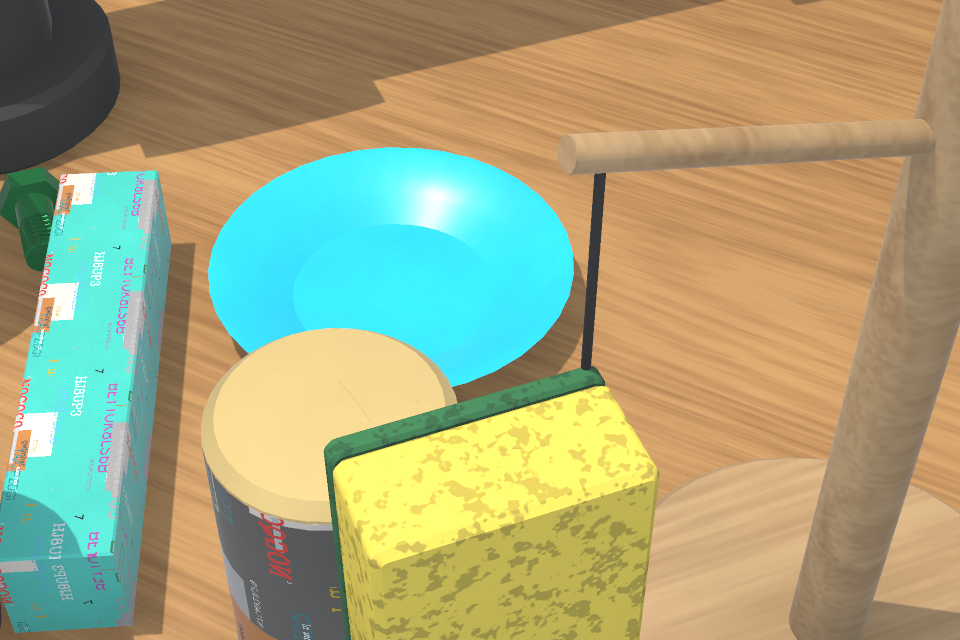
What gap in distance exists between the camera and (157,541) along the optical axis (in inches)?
21.34

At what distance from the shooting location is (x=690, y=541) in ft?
1.72

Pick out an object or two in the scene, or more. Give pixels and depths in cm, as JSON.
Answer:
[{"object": "box", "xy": [87, 409], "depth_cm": 53.1}, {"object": "bolt", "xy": [31, 210], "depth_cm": 63.7}]

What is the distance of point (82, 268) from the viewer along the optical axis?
1.910 feet

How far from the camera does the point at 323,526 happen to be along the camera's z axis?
1.367ft

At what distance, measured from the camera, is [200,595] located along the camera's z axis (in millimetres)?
526

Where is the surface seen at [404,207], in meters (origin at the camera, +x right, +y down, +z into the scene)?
(-0.032, -0.048, 0.658)

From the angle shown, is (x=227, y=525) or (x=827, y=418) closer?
(x=227, y=525)

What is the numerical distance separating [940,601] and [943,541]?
0.03 meters

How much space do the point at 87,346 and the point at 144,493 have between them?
0.06 metres

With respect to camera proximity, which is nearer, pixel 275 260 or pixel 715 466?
pixel 715 466

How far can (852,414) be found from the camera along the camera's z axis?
0.42 meters

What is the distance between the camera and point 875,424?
417 mm

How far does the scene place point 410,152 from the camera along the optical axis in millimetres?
666

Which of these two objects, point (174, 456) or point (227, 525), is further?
point (174, 456)

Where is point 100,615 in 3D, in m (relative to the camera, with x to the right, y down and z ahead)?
(-0.126, 0.098, 0.511)

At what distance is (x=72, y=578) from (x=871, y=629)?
0.26 meters

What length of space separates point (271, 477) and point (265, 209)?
24.1cm
